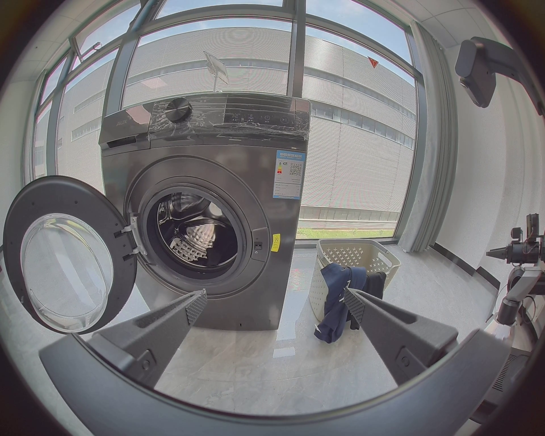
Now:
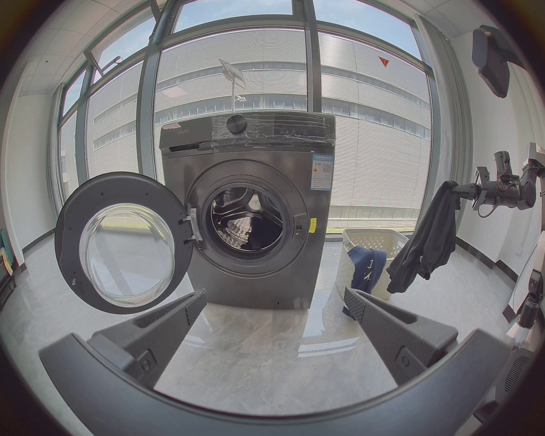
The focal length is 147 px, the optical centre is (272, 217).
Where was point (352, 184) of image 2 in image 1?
[329, 188]
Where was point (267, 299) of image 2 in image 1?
[228, 320]
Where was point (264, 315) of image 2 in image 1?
[227, 336]
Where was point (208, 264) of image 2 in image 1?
[157, 282]
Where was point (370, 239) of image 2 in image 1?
[347, 250]
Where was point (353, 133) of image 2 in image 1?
[334, 136]
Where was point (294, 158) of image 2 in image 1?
[252, 155]
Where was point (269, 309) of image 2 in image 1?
[232, 330]
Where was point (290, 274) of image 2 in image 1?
[251, 297]
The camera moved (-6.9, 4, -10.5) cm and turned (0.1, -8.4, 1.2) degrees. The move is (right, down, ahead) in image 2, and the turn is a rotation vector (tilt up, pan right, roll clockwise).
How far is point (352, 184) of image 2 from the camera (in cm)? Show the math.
Same point in image 1: (329, 188)
Lens distortion: too large to triangulate
Depth ~ 121.5 cm
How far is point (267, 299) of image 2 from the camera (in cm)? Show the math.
Same point in image 1: (228, 320)
Lens distortion: too large to triangulate
Depth ~ 63.3 cm
